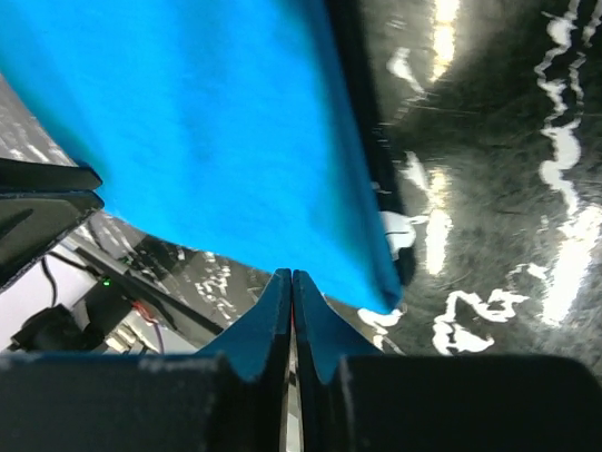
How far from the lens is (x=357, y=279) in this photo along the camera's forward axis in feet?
0.563

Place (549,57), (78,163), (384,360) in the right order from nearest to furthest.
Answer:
(384,360) < (549,57) < (78,163)

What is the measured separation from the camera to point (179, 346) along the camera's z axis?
2.282ft

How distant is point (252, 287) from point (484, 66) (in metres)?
0.228

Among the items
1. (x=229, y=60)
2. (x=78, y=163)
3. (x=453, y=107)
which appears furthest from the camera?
(x=78, y=163)

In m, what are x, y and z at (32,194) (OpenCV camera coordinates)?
(-0.146, -0.017, 0.234)

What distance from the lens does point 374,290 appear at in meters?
0.171

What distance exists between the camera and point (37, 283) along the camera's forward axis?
0.782m

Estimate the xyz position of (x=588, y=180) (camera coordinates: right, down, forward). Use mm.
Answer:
(66, -10, 100)

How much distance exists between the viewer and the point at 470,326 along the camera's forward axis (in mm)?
171

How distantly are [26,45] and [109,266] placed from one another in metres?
0.409

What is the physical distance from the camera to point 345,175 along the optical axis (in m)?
0.136

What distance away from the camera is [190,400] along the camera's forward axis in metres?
0.032

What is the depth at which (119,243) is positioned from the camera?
453 mm

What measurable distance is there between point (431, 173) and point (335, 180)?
0.097 feet

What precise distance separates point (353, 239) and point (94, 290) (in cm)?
53.3

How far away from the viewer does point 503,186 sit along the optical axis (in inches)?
4.52

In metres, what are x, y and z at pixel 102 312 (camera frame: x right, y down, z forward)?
(-0.266, 0.116, 0.579)

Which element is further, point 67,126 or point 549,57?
point 67,126

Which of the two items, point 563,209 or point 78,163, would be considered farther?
point 78,163

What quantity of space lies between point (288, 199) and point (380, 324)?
0.092 m

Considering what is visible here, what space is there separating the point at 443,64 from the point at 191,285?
332 millimetres
